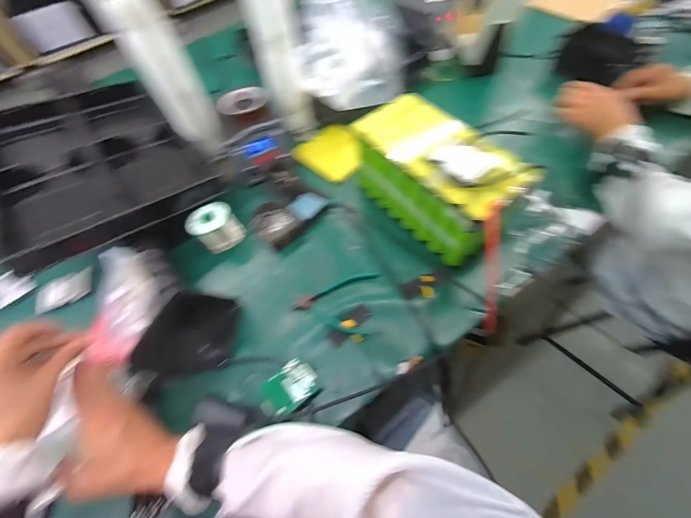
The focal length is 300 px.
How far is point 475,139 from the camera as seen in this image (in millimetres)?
481

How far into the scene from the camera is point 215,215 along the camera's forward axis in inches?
21.90

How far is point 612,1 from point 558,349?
104.7cm

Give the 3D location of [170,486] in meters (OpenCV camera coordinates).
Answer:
(-0.181, 0.236, 0.315)

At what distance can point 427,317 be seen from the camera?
0.488 m

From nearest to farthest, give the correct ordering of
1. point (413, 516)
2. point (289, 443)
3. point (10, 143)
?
1. point (413, 516)
2. point (289, 443)
3. point (10, 143)

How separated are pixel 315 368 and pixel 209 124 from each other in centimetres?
52.6

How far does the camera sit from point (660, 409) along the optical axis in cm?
99.0

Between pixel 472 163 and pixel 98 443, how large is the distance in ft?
1.882

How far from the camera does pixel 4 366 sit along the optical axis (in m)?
0.304

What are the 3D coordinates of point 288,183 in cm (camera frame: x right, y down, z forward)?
(-10.8, -14.1, 57.0)

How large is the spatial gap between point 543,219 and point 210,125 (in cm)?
69.4

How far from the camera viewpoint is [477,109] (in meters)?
0.913

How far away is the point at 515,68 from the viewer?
806mm

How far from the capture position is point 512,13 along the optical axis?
0.675 metres

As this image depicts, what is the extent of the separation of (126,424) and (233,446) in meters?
0.121

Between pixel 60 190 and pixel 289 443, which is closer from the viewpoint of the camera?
pixel 289 443

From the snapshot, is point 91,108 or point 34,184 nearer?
point 34,184

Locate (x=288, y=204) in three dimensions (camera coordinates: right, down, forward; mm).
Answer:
(-115, -109, 612)

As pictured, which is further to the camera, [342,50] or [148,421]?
[342,50]

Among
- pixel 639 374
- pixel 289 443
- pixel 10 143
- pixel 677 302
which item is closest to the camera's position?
pixel 289 443

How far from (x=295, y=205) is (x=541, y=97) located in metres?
0.708

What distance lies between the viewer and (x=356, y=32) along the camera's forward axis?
686mm
